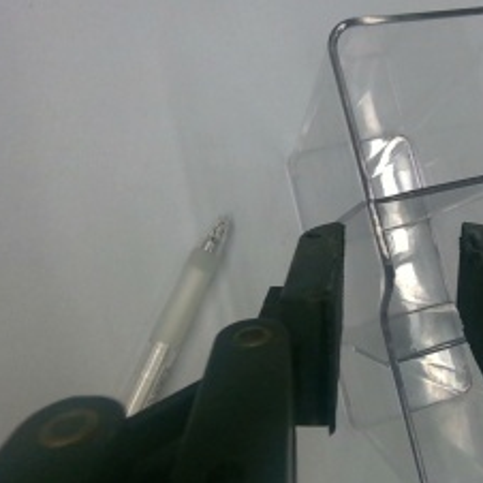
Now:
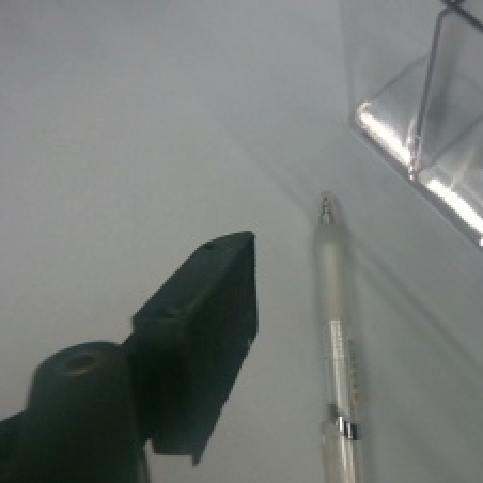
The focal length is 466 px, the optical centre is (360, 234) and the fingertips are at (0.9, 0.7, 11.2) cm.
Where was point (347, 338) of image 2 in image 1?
[164, 364]
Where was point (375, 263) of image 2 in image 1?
[232, 304]
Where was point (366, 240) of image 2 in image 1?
[236, 279]
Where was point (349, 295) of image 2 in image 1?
[188, 324]
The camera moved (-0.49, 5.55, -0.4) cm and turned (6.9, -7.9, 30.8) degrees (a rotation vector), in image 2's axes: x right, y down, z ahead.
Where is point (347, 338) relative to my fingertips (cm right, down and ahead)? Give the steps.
Same point in image 1: (164, 364)
Lens distortion: small
Without the rotation = (164, 364) rotated by (-6.9, 7.9, -30.8) degrees = (334, 487)
Disparity in y = 487 - 338 = 149 px
Pixels from centre = 487 - 234 = 253 px
Depth = (focal length * move down - pixels from centre * move ahead) / disparity = (466 * 5.55 - 253 * (-0.4)) / 149 = (2586.3 - (-101.2)) / 149 = 2687.5 / 149 = 18.0 cm
Right of the camera = (x - centre x) * depth / focal length = (347 - 360) * 18.0 / 466 = -0.5 cm
Down from the camera = (y - centre y) * depth / focal length = (338 - 234) * 18.0 / 466 = 4.0 cm
Offset = (right, down, depth) - fingertips = (-0.5, 4.0, 18.0) - (0.9, 0.7, 11.2) = (-1.4, 3.3, 6.8) cm
Between the fingers? no
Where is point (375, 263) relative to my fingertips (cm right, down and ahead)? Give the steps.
Same point in image 1: (232, 304)
Lens distortion: small
Without the rotation = (232, 304) rotated by (-6.9, 7.9, -30.8) degrees = (362, 398)
Disparity in y = 398 - 263 = 135 px
Pixels from centre = 398 - 234 = 164 px
Depth = (focal length * move down - pixels from centre * move ahead) / disparity = (466 * 5.55 - 164 * (-0.4)) / 135 = (2586.3 - (-65.6)) / 135 = 2651.9 / 135 = 19.6 cm
Right of the camera = (x - centre x) * depth / focal length = (375 - 360) * 19.6 / 466 = 0.6 cm
Down from the camera = (y - centre y) * depth / focal length = (263 - 234) * 19.6 / 466 = 1.2 cm
Offset = (right, down, depth) - fingertips = (0.6, 1.2, 19.6) - (0.9, 0.7, 11.2) = (-0.3, 0.5, 8.4) cm
Between the fingers? no
